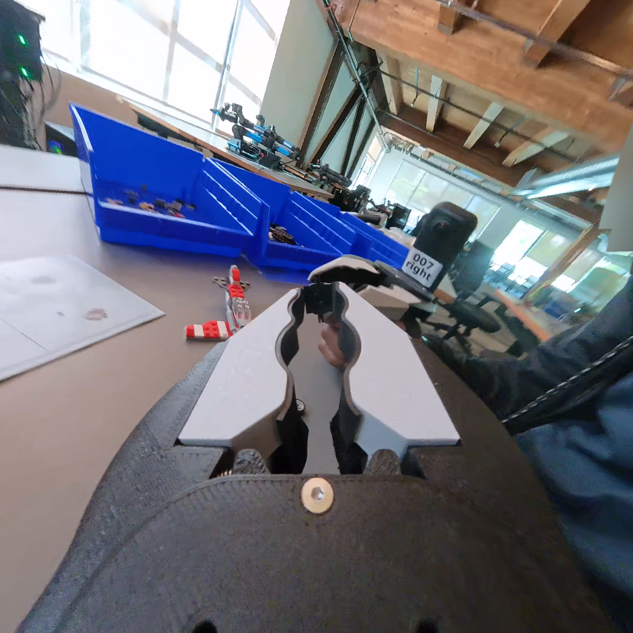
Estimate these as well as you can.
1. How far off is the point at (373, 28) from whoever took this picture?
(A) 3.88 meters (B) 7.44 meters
A
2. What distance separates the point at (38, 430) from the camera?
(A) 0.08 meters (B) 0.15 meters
B
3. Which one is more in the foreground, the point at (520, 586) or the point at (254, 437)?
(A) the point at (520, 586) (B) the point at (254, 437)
A
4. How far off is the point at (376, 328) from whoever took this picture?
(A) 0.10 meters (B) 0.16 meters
A
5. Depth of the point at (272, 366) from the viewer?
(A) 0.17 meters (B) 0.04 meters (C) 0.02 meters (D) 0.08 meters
D
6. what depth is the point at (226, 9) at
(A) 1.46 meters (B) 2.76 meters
B
